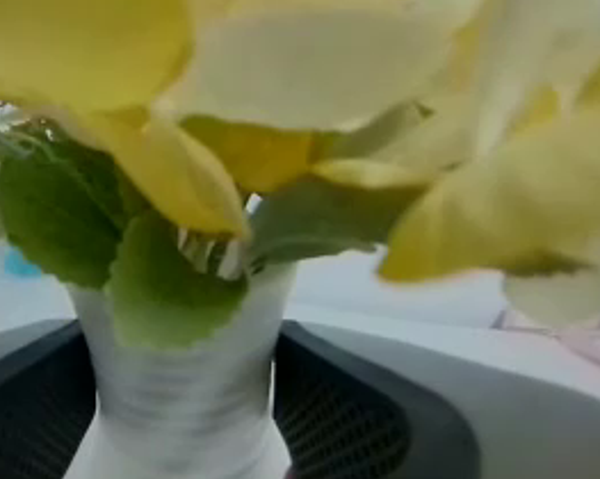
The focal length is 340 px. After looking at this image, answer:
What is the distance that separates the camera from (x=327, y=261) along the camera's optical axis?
1.619 ft

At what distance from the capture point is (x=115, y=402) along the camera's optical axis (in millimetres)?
79

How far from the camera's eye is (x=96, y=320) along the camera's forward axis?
69mm

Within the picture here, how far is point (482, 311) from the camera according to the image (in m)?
0.465

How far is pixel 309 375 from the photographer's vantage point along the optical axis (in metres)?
0.084

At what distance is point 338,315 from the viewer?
0.482m

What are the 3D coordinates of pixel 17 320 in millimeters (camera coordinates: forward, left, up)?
(339, 336, -121)

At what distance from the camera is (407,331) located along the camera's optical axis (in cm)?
45.5

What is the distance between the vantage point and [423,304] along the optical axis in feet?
1.573

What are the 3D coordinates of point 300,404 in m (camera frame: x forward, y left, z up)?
(0.090, -0.001, -0.042)

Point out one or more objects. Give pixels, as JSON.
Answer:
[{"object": "yellow flowers", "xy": [211, 12]}]
